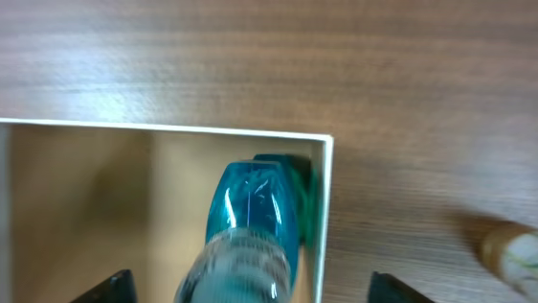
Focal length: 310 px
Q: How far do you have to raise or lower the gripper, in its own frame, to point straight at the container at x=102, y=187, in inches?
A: 2 in down
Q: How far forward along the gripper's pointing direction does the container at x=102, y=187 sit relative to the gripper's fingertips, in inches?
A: 6 in
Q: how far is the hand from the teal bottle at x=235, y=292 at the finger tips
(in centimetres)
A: 2 cm
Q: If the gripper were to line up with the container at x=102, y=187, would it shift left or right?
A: Left
